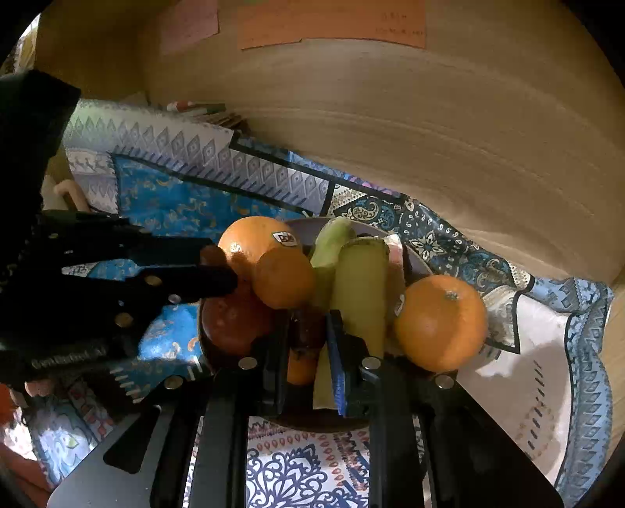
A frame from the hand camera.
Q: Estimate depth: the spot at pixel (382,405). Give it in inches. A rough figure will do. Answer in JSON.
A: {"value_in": 2}
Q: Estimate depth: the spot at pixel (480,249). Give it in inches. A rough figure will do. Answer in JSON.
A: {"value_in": 7}
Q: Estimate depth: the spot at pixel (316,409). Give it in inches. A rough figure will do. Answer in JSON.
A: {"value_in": 5}
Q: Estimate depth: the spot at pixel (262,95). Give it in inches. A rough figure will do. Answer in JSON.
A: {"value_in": 9}
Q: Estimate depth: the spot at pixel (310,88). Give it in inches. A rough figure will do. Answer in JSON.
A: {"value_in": 8}
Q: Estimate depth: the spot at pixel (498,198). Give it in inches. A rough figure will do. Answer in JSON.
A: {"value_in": 7}
